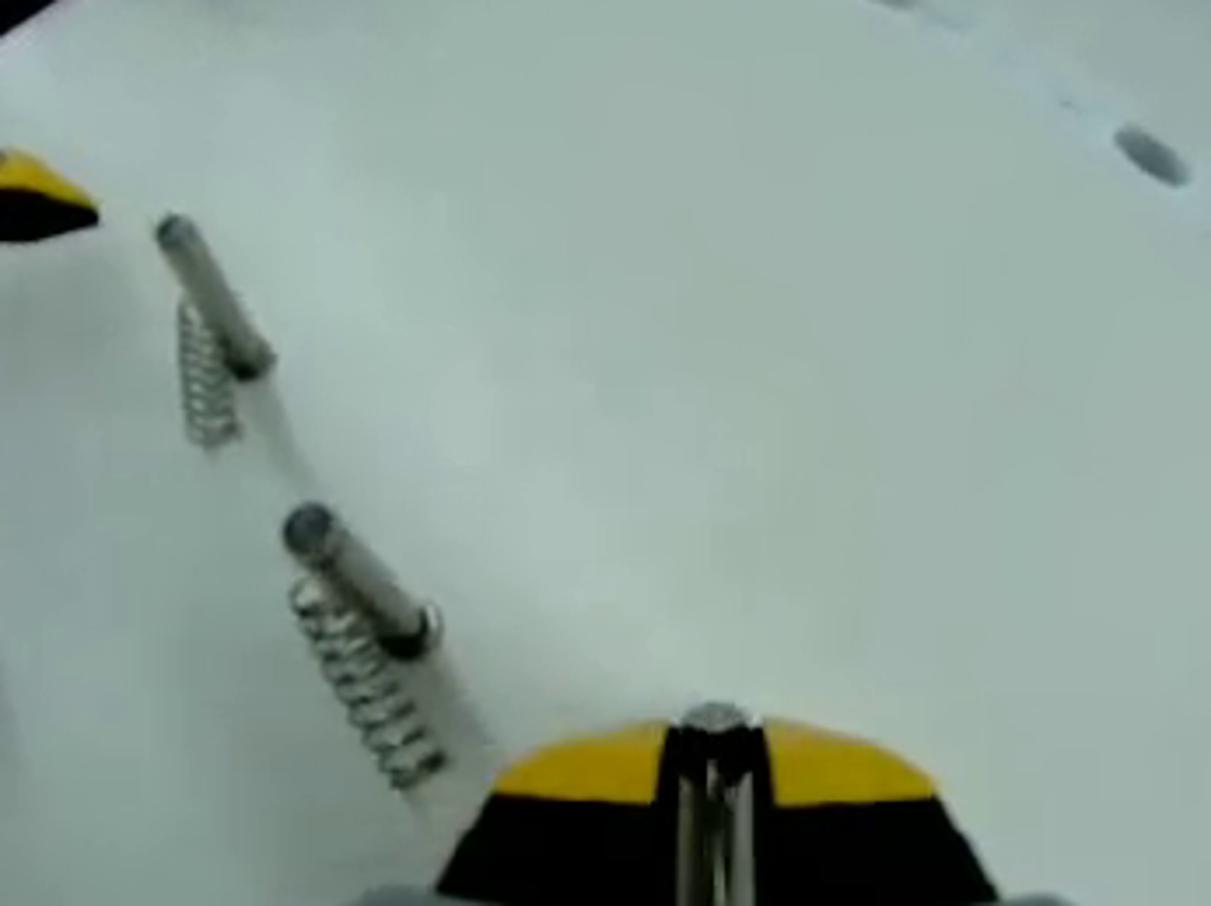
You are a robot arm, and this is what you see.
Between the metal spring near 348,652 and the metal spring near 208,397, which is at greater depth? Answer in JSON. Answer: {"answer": "metal spring near 208,397"}
